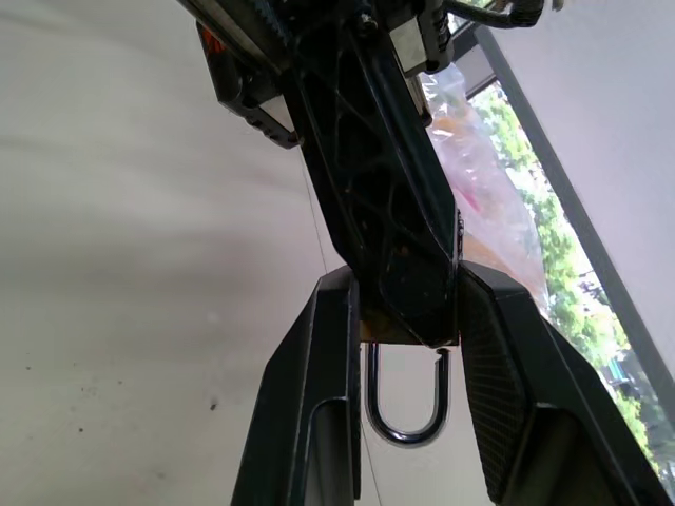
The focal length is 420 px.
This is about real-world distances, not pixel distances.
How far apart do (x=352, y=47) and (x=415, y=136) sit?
2.4cm

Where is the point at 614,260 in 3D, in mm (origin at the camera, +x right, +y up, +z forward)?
(458, -13, 670)

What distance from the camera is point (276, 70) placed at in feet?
0.317

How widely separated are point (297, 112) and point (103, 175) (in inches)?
7.37

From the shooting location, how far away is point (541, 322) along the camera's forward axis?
69mm

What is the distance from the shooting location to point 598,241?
0.675m

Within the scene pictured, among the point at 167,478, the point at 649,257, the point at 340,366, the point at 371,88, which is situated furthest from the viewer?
the point at 649,257

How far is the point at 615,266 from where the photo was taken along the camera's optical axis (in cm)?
66.8

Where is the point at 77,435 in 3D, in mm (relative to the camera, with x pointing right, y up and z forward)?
(-103, -74, 167)

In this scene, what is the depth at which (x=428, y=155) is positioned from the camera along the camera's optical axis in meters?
0.091

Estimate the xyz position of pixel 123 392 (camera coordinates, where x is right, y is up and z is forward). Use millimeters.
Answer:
(-94, -63, 186)

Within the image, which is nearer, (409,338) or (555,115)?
(409,338)

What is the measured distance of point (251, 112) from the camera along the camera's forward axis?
0.398ft

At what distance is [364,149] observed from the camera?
3.60 inches

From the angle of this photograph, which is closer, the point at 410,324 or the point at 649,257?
the point at 410,324

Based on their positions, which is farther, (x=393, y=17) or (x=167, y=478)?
(x=167, y=478)

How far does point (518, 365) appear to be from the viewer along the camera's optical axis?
6.2 cm

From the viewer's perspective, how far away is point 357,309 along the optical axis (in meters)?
0.079

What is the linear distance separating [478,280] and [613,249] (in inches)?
28.27

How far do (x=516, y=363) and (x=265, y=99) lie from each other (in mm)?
94

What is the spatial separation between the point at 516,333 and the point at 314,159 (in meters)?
0.056

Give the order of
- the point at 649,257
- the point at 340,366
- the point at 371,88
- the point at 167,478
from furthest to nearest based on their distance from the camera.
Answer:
the point at 649,257 → the point at 167,478 → the point at 371,88 → the point at 340,366
